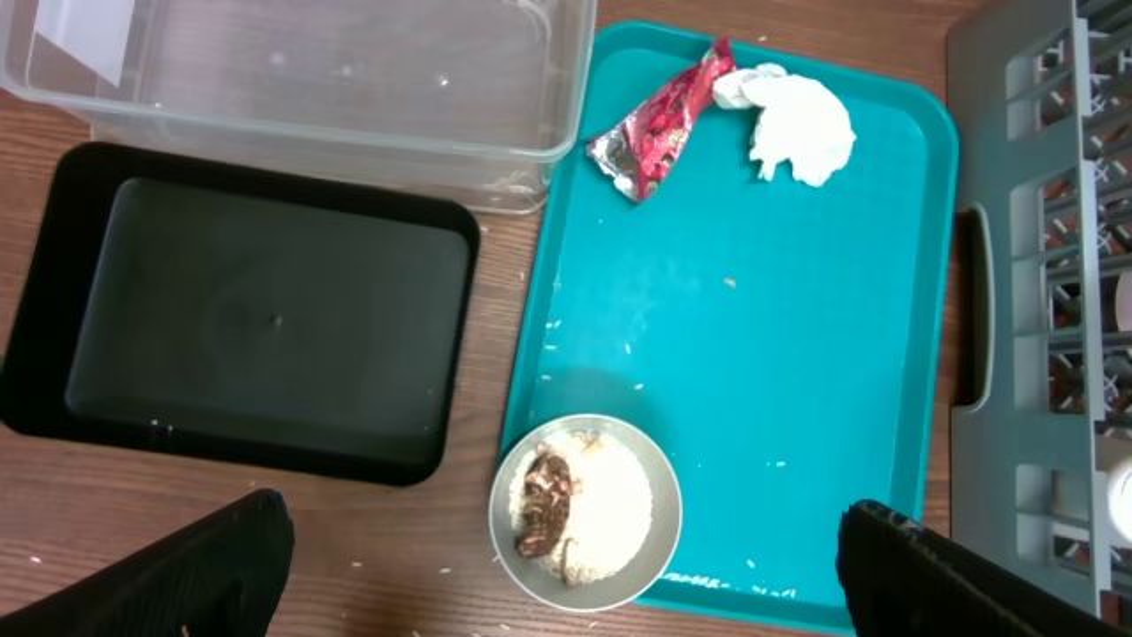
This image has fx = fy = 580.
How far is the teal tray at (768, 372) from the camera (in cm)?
42.9
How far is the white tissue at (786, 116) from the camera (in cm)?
42.6
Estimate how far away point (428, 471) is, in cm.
37.6
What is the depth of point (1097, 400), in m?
0.336
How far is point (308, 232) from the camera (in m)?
0.401
